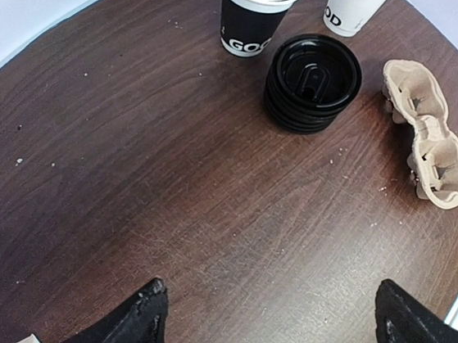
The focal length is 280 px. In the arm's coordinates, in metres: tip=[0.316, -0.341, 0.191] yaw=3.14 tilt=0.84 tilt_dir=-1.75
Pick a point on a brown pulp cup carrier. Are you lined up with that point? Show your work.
Brown pulp cup carrier: at (437, 160)
Where the gripper would land if it went straight down: (236, 275)
Error right in the picture: about 0.279 m
Error up in the picture: about 0.141 m
Picture right, in the arm's axes = (cos(yaw), sin(yaw)) = (cos(3.14), sin(3.14)) = (-1.000, 0.002)
Picture up, in the arm's axes = (-sin(yaw), cos(yaw)) = (-0.002, -1.000)
Move = error right * picture right + error up * picture up = 0.279 * (-1.000, 0.002) + 0.141 * (-0.002, -1.000) = (-0.279, -0.140) m
New position = tip + move = (0.316, -0.341) + (-0.279, -0.140) = (0.037, -0.481) m
Distance to move = sqrt((-0.279)^2 + (-0.140)^2) = 0.312 m
Lined up (within 0.02 m)? 0.312 >= 0.02, so no
